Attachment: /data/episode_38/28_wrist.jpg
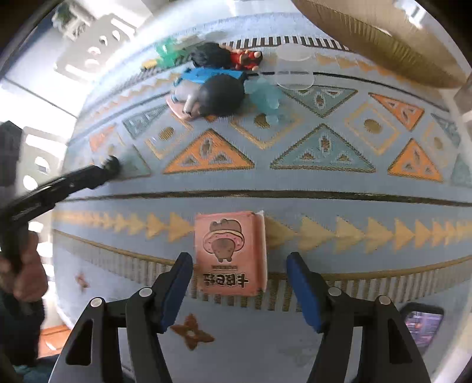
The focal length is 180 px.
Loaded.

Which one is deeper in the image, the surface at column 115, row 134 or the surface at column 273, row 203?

surface at column 115, row 134

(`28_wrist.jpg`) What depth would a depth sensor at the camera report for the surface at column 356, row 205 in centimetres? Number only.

11

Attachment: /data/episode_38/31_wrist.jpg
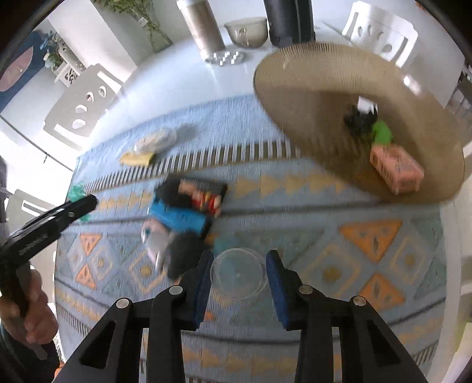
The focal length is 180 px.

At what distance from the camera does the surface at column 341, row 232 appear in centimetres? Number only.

15

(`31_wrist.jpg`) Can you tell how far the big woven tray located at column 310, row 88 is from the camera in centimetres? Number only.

21

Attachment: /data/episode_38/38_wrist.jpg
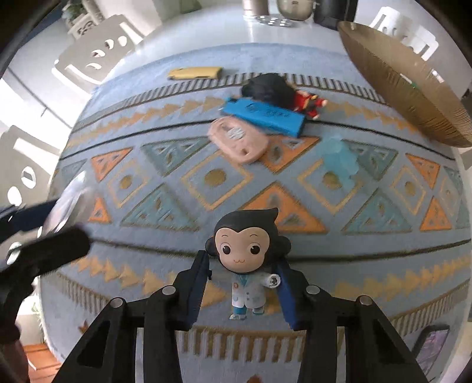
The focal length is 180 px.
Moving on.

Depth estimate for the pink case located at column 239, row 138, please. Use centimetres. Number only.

15

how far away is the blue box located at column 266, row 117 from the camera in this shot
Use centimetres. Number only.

15

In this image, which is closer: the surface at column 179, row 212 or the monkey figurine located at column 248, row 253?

monkey figurine located at column 248, row 253

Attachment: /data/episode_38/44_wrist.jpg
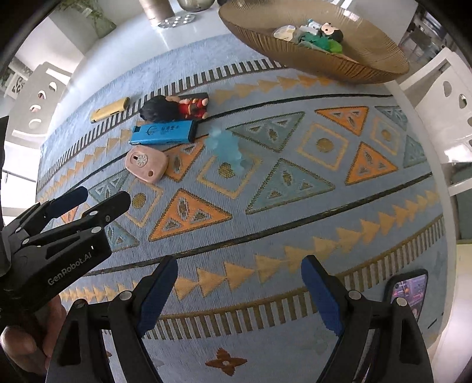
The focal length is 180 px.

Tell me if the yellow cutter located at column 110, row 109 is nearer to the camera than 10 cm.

No.

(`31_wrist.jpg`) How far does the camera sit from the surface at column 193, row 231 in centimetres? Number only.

17

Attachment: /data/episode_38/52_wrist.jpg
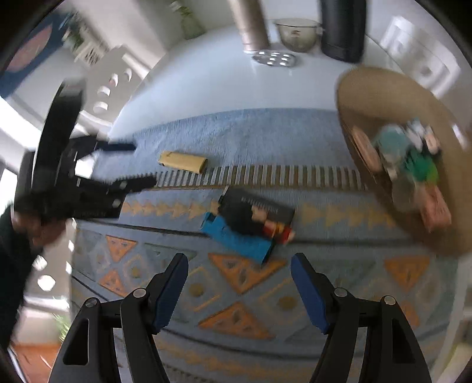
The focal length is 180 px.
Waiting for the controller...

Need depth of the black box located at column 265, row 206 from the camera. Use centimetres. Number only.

18

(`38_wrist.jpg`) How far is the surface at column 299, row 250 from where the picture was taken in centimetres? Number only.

12

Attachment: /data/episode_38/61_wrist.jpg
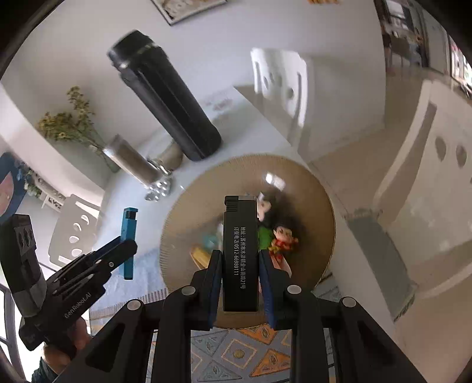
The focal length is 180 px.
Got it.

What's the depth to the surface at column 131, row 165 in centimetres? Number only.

45

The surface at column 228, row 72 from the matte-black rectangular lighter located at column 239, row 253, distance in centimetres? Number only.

85

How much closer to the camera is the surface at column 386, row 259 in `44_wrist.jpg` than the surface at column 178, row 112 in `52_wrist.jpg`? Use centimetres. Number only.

15

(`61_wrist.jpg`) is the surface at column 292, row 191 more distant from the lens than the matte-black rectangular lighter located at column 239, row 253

Yes.

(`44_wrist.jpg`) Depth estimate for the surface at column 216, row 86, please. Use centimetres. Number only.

18

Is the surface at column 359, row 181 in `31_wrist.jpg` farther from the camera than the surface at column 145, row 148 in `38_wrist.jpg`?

No.

